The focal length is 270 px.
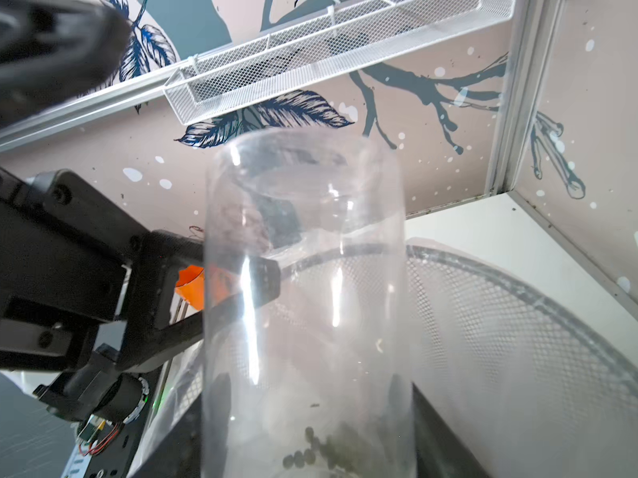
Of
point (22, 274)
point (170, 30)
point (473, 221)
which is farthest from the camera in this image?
point (473, 221)

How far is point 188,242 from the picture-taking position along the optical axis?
0.15 meters

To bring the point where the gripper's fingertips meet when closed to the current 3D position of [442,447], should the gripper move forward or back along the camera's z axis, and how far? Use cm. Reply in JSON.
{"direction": "back", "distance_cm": 3.0}

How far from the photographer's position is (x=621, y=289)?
0.42 metres

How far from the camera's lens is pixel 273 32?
15.86 inches

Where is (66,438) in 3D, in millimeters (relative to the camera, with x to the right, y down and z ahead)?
(-424, 313, 436)

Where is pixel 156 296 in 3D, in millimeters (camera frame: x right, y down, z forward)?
(-83, 28, 134)

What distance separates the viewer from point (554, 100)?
455mm

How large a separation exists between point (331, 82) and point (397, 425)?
496 mm

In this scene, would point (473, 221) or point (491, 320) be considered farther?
point (473, 221)

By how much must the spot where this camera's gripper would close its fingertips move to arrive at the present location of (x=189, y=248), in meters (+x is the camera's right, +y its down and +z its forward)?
(-0.068, -0.045, 0.050)

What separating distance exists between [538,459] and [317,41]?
18.34 inches

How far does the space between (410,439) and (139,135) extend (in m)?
0.59

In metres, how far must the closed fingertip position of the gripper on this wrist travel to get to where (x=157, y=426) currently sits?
0.11

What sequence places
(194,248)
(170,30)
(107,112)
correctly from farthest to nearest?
1. (107,112)
2. (170,30)
3. (194,248)

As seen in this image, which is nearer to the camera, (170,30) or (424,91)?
(170,30)

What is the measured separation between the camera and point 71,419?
352mm

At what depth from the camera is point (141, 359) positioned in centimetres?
12.4

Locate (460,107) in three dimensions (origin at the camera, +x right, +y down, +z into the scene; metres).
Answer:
(0.265, -0.231, 0.514)

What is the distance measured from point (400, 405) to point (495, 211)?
1.917 ft

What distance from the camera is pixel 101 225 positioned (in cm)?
11.9

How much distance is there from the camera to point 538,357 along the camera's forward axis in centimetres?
15.5

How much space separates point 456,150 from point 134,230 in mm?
603

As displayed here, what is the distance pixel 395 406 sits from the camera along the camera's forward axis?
0.07 metres

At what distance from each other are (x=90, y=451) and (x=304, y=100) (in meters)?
0.64

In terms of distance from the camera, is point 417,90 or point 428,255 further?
point 417,90

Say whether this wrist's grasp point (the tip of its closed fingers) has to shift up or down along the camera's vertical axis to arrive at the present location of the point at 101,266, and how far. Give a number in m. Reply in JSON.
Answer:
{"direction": "up", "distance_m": 0.037}
